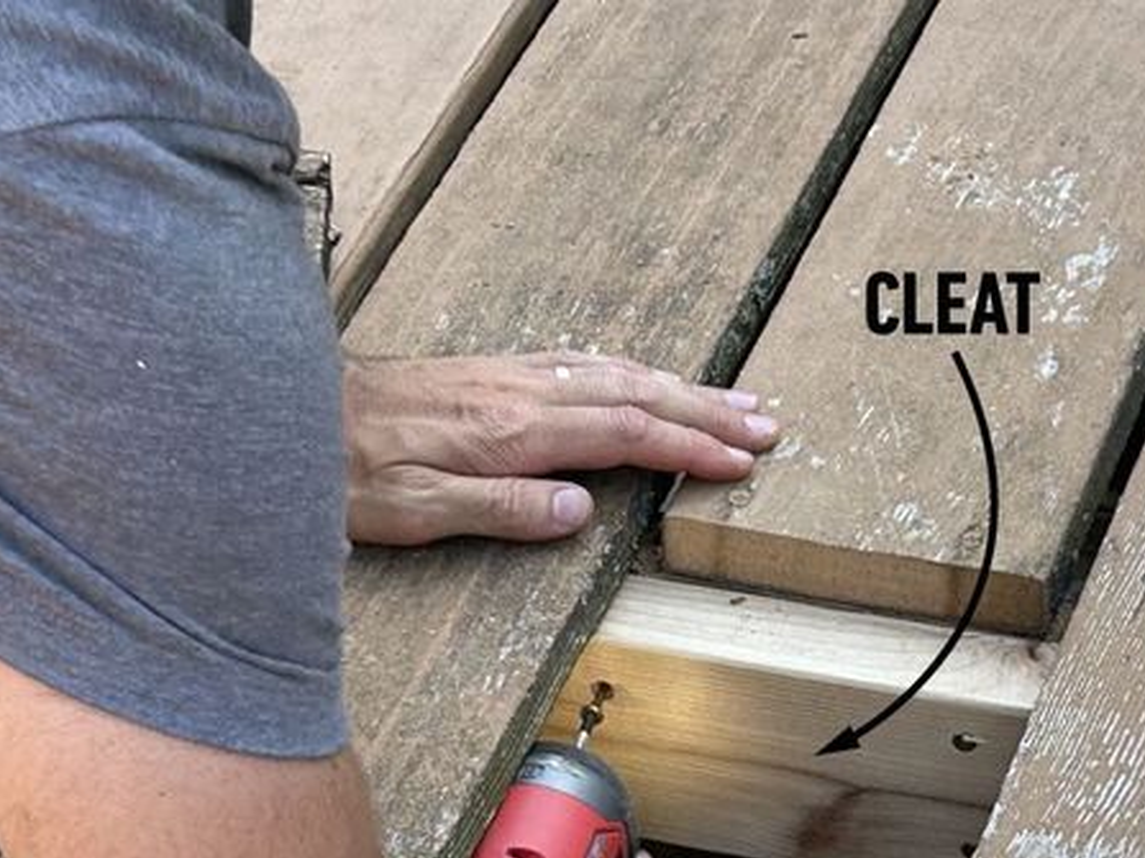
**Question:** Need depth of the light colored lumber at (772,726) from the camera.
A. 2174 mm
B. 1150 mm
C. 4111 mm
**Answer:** B

